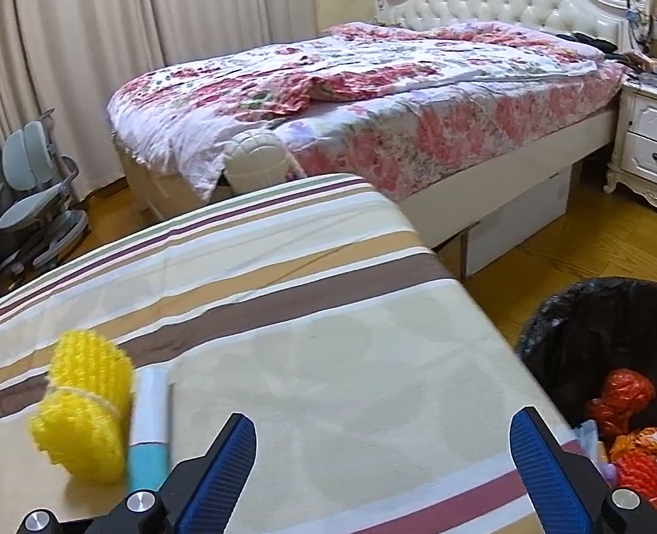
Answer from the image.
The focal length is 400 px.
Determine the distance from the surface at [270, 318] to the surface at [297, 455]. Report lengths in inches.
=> 3.5 in
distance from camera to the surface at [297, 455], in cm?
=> Somewhere near 15.4 cm.
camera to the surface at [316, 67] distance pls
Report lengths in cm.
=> Estimated at 102.8 cm.
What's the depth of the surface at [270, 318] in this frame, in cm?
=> Depth: 22.6 cm.
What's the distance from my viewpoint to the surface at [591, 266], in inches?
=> About 44.7 in.
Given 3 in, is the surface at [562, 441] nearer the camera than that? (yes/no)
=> No.
